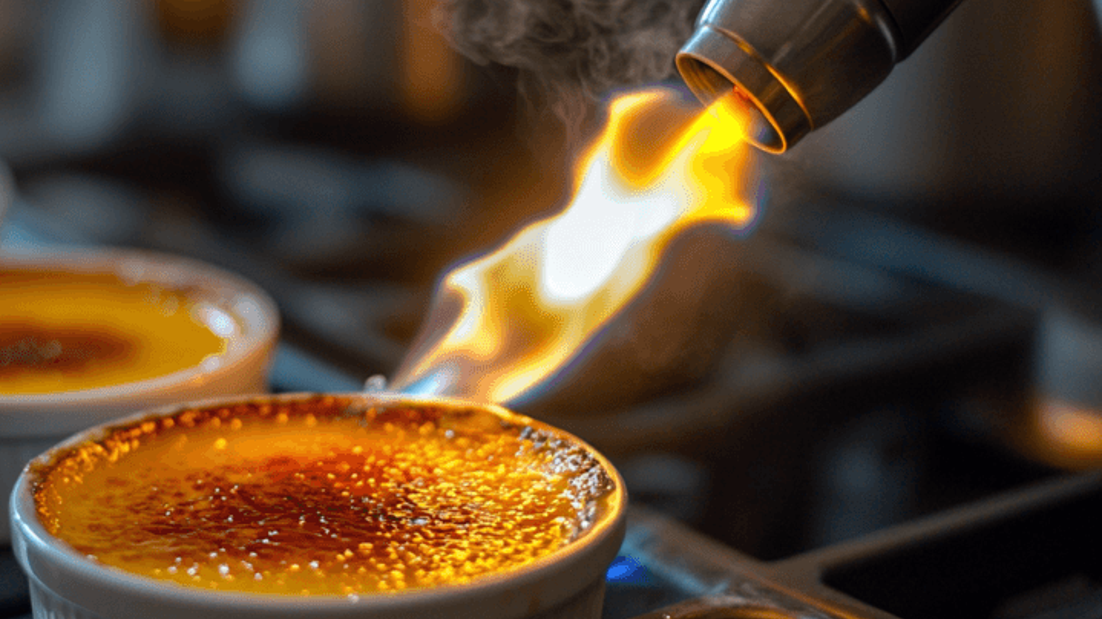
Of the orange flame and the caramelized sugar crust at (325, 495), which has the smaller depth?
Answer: The caramelized sugar crust
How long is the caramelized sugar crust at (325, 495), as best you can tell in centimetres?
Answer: 10.1 centimetres
